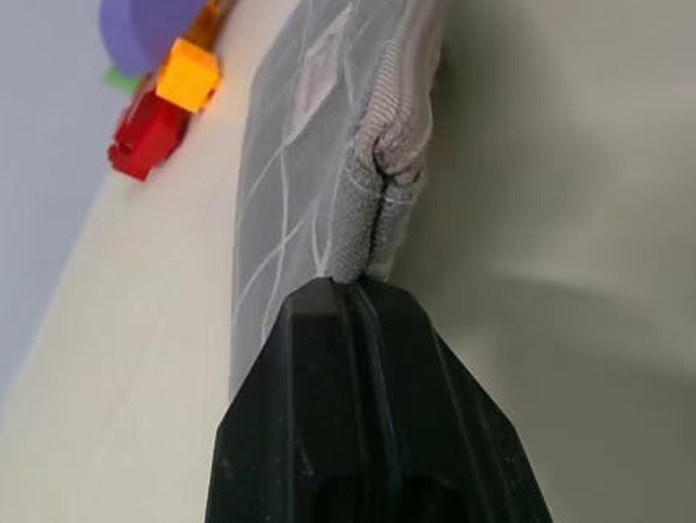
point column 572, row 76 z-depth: 5.5in
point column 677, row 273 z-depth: 4.1in
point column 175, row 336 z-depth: 11.8in
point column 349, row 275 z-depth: 3.5in
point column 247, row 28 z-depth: 15.6in
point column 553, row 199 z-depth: 5.1in
